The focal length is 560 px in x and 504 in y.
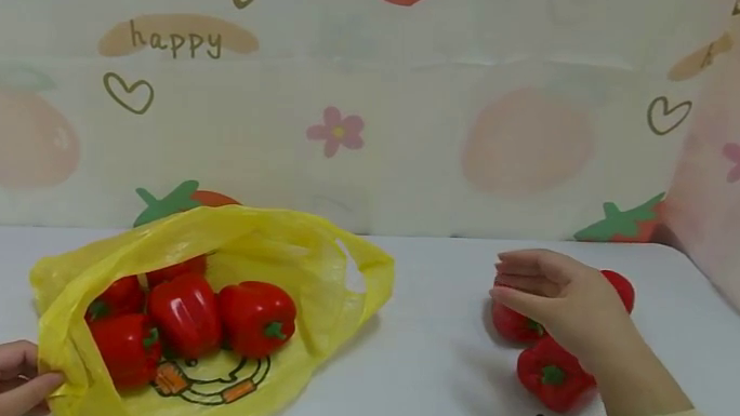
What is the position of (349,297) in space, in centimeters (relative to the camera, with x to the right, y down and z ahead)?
(-2.3, 10.8, 59.9)

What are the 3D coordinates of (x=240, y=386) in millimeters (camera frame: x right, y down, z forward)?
(-126, 193, 526)

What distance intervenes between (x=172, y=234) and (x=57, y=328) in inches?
5.42

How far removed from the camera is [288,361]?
559 mm

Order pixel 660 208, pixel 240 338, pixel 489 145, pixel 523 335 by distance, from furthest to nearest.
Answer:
1. pixel 660 208
2. pixel 489 145
3. pixel 523 335
4. pixel 240 338

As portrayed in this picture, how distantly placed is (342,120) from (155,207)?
26.8 cm

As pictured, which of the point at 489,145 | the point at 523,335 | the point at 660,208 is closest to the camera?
the point at 523,335

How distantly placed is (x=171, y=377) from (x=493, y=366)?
330 millimetres

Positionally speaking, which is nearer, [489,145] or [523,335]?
[523,335]

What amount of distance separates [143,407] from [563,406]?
0.393 meters

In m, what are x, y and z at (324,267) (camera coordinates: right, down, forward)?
(-0.049, 0.070, 0.589)

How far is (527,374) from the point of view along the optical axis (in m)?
0.552

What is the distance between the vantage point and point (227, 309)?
21.25 inches

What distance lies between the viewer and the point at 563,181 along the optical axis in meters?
0.743

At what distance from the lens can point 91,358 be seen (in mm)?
429

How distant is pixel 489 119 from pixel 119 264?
1.465 feet

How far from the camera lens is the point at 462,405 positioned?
0.549 m

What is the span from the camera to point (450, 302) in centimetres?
67.3

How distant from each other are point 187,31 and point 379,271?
0.337m

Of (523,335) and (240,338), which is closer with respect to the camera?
(240,338)

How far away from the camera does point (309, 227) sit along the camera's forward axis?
594 millimetres

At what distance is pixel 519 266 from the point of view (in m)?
0.505

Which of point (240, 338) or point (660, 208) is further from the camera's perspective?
point (660, 208)
